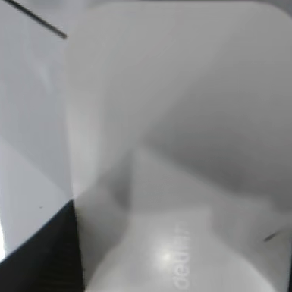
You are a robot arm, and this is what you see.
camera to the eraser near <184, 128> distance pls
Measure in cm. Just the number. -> 9.5
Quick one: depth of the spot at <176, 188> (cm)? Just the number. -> 10.0
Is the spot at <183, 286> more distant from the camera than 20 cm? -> no
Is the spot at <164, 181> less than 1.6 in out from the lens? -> no
